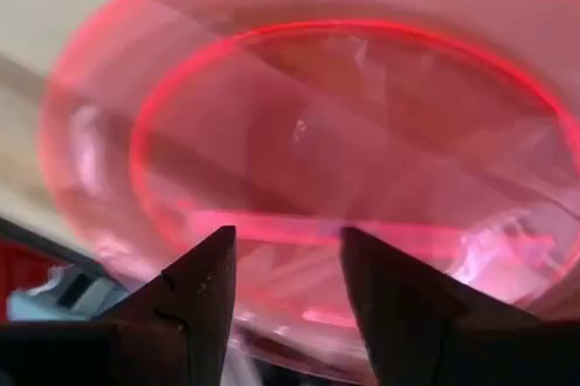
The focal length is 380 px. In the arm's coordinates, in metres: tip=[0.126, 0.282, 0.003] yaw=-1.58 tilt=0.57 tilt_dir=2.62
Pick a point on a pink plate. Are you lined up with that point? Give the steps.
Pink plate: pixel (346, 153)
Where the gripper would land: (310, 195)
Gap right in the image ≈ 0.008 m
Gap up in the image ≈ 0.018 m
Image right, in the arm's axes = (cos(yaw), sin(yaw)) = (cos(-1.58), sin(-1.58)) = (-0.009, -1.000)
Image up, in the arm's axes = (-sin(yaw), cos(yaw)) = (1.000, -0.009)
Move = gap right · image right + gap up · image up = 0.008 · (-0.009, -1.000) + 0.018 · (1.000, -0.009) = (0.018, -0.008) m
Target = tip + move = (0.126, 0.282) + (0.018, -0.008) = (0.144, 0.274) m
Length of the move = √(0.018² + (-0.008)²) = 0.01970 m
Lined up (within 0.02 m)? 0.01970 < 0.02, so yes
